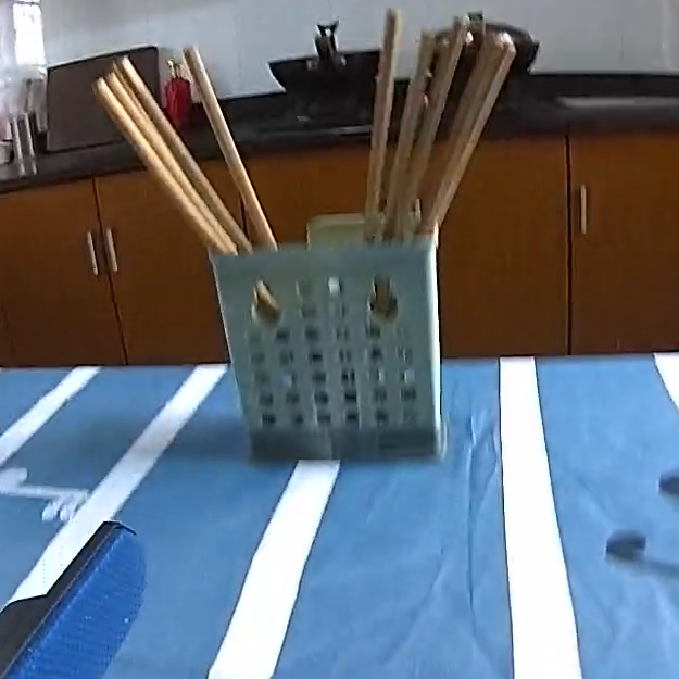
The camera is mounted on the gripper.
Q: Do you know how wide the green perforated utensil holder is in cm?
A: 13.2 cm
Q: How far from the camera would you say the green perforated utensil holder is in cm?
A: 40.3 cm
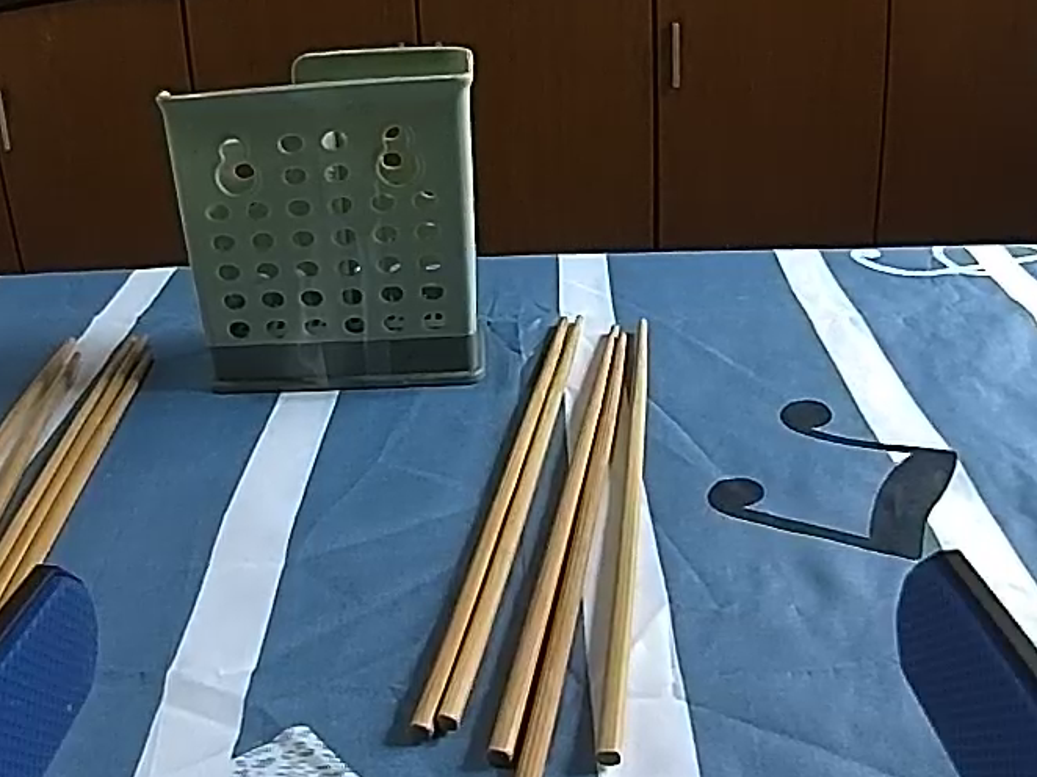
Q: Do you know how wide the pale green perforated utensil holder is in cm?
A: 13.1 cm
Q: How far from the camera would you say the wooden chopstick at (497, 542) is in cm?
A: 33.9 cm
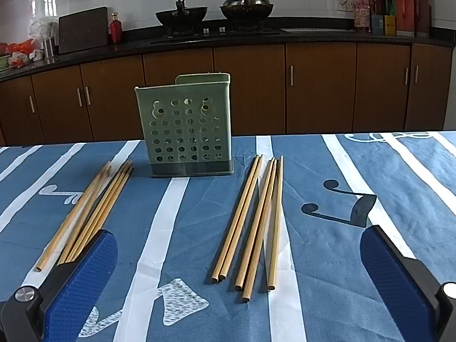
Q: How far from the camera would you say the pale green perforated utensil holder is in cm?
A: 41.4 cm
